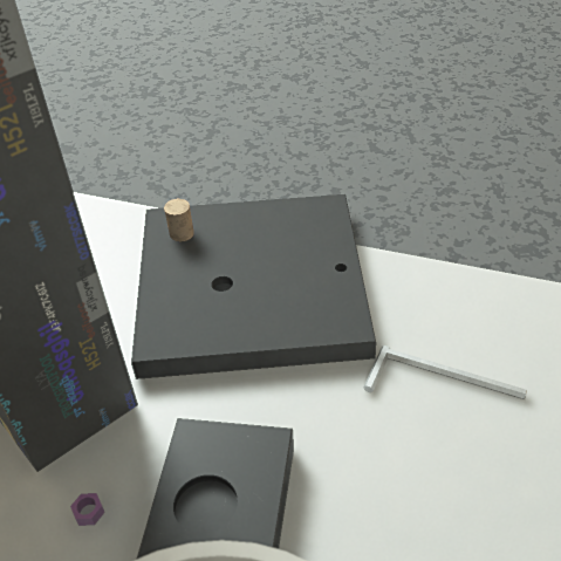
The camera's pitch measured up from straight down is 45°.
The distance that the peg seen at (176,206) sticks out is 0.016 m.
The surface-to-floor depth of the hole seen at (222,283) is 0.004 m.
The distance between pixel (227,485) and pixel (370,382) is 0.072 m.
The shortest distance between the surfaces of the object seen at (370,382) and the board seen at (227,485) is 0.038 m.
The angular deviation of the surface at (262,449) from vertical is 90°.
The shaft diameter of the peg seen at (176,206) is 0.011 m.
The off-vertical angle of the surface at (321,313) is 90°.
